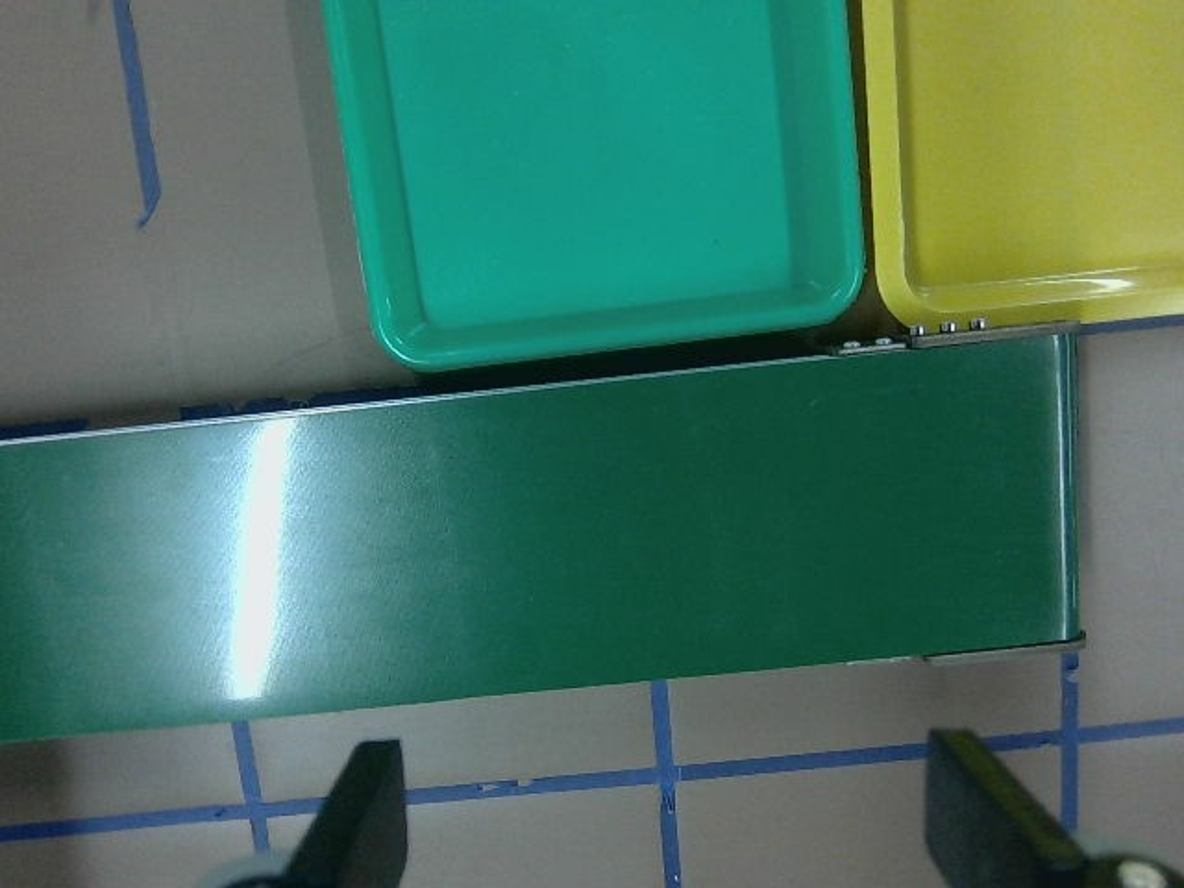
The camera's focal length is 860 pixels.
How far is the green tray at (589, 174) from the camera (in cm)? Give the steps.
Real span ~ 25.1 cm
Edges: (351, 187), (853, 149)
Span in the image = sqrt((853 - 351)**2 + (187 - 149)**2) = 503 px
Depth = focal length * real span / span in the image = 860 * 25.1 / 503 = 42.9 cm
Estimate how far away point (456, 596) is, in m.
0.420
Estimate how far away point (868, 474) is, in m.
0.407
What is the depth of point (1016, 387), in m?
0.400
